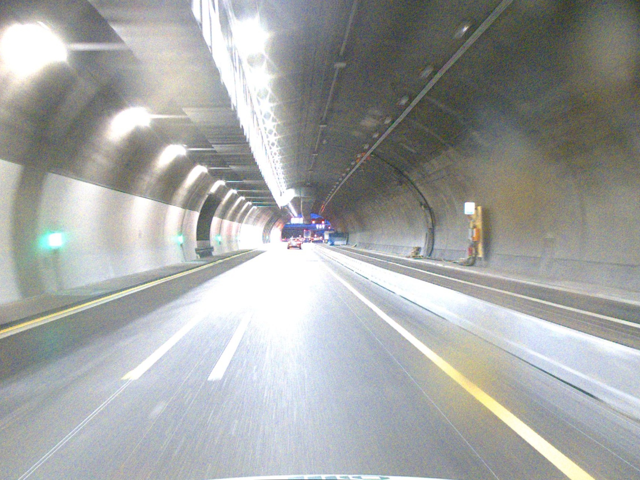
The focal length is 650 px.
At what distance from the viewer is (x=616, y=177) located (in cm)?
2043

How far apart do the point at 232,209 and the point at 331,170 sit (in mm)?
11104

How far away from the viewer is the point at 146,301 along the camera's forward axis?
15277 millimetres

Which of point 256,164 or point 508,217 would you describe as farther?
point 256,164

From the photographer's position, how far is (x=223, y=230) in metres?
60.5

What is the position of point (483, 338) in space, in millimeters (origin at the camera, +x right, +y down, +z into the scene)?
(2528, 1449, 10088)

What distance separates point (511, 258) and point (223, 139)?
1456 cm

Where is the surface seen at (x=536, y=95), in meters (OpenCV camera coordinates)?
(7.11, -4.54, 21.36)

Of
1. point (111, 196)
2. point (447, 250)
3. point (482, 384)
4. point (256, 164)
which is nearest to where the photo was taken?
point (482, 384)

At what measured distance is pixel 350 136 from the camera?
4310 cm

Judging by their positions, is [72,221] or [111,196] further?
[111,196]

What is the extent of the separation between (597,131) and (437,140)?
45.3 feet

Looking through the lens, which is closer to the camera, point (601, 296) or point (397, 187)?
point (601, 296)

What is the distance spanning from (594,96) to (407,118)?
1467 cm

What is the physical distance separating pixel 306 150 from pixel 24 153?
123ft

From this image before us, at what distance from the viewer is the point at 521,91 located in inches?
867

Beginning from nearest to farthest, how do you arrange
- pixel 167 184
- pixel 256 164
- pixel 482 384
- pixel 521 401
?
pixel 521 401 < pixel 482 384 < pixel 167 184 < pixel 256 164

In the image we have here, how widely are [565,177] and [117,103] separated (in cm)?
1592

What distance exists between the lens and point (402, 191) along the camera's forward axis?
52928mm

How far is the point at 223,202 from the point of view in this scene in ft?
171

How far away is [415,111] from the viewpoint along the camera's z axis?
30482 mm

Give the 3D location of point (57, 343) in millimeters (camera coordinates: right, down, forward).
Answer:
(-3723, 1403, 9075)

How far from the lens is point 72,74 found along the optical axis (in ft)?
46.8
